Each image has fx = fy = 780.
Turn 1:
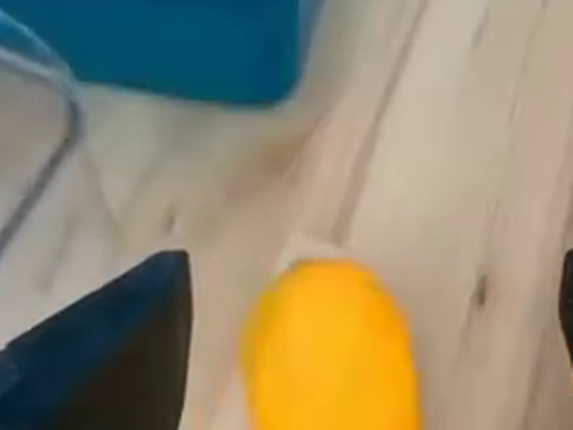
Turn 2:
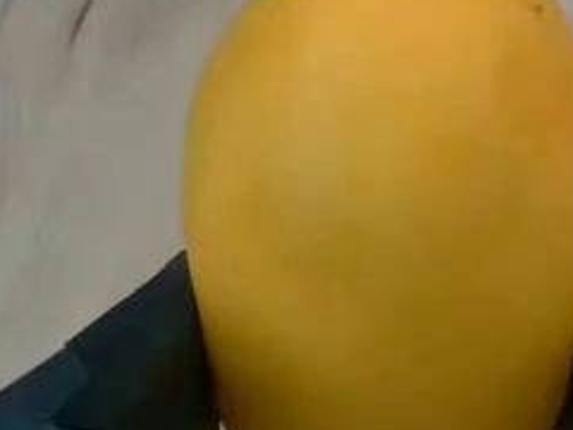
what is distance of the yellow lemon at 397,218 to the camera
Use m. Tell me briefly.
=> 0.074 m from the camera.
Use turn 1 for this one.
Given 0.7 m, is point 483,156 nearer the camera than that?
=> Yes.
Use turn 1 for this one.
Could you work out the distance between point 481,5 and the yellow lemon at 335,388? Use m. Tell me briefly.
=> Looks like 0.188 m.
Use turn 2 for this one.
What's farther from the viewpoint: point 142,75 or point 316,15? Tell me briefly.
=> My answer is point 142,75.
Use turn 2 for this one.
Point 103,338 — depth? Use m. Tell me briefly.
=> I'd estimate 0.079 m.
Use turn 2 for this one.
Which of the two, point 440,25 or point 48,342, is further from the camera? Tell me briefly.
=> Looks like point 48,342.
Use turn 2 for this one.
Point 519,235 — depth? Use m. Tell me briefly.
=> 0.076 m.
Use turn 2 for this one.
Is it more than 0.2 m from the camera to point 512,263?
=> No.
